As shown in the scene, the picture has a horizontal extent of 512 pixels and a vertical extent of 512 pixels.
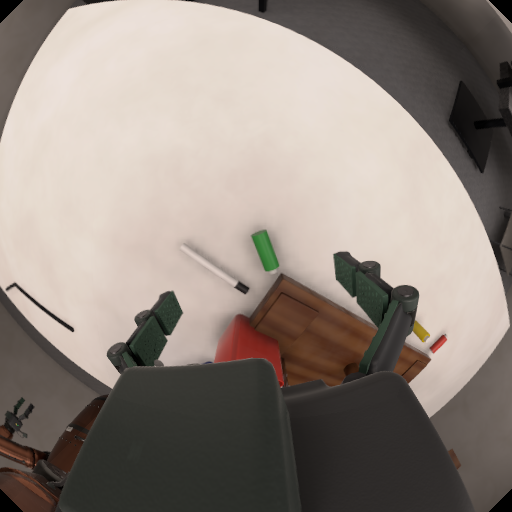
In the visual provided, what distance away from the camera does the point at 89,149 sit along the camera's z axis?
0.269 m

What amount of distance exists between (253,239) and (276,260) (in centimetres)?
4.9

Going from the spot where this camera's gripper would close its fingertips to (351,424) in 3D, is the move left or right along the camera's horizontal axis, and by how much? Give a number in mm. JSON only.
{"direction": "right", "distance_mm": 21}

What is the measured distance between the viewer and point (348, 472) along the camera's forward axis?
0.020 m

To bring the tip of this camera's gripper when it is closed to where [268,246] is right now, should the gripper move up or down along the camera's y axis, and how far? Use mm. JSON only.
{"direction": "up", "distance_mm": 39}

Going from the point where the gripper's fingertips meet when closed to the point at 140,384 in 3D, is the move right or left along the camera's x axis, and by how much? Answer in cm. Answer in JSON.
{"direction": "left", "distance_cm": 1.8}

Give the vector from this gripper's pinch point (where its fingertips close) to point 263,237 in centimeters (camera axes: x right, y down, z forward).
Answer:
(1.3, -5.2, 13.4)

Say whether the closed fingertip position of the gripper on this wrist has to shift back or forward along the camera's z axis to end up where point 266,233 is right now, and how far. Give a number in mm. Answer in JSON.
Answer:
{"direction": "forward", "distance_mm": 137}

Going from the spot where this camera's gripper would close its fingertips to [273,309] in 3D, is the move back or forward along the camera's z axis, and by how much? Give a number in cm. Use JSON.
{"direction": "forward", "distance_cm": 16.3}

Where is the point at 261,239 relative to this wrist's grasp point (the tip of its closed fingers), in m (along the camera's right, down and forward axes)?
(0.010, -0.049, 0.134)

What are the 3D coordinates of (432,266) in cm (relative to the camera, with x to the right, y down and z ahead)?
(39.7, 2.4, 35.1)

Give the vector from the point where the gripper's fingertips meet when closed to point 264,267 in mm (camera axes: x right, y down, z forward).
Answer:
(15, -7, 154)

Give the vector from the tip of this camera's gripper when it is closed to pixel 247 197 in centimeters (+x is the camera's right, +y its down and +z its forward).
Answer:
(-1.1, -11.4, 13.9)

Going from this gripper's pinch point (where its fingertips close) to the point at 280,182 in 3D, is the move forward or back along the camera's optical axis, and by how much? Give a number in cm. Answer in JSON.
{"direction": "forward", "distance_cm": 13.2}

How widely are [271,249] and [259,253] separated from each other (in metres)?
0.019

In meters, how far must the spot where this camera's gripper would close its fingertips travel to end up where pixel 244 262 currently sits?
0.174

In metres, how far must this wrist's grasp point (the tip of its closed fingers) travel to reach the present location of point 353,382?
0.132

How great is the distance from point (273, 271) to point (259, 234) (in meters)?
0.064

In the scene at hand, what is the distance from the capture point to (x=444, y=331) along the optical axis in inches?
16.58

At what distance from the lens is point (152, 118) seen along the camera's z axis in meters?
0.262
